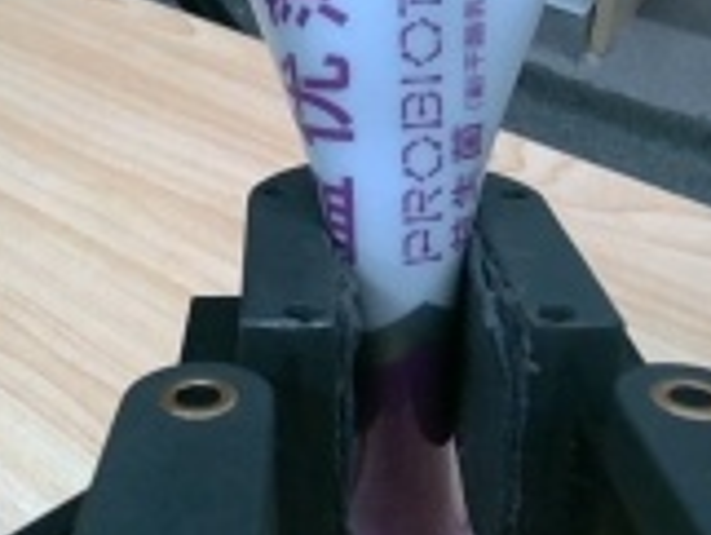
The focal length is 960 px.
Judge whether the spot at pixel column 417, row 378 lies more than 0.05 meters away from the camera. yes
